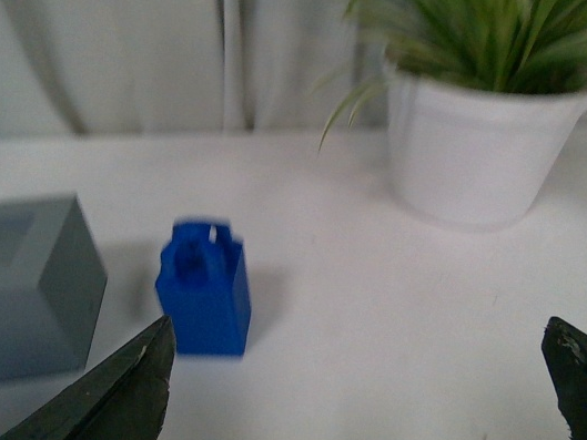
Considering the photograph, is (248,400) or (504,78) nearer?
(248,400)

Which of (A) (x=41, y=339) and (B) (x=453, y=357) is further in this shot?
(B) (x=453, y=357)

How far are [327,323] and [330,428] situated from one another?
0.082 m

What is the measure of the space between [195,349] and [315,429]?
96 mm

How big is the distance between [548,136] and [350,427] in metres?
0.267

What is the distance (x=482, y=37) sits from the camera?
351 mm

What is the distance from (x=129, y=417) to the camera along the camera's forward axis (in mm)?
79

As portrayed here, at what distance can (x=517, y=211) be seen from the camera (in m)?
0.408

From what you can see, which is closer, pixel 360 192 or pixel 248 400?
pixel 248 400

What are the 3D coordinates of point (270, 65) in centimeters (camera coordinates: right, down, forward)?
(-2.7, -18.2, 52.6)

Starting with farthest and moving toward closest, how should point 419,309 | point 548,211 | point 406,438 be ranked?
point 548,211 > point 419,309 > point 406,438

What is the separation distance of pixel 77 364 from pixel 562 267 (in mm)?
385

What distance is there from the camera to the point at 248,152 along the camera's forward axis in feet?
1.807

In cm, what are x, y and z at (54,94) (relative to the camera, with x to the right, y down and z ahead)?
(-29.2, -15.4, 55.3)

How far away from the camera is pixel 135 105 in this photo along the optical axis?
563 mm

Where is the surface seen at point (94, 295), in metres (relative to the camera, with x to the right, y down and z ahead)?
(-0.149, 0.057, 0.336)

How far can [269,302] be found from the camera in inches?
13.58

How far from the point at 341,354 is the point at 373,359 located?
0.073ft

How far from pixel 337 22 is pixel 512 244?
30.2 centimetres

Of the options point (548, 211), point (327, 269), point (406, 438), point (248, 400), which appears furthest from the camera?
point (548, 211)

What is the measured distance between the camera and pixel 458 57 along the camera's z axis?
37.6cm

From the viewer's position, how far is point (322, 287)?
356 mm

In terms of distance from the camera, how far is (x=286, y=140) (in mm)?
575
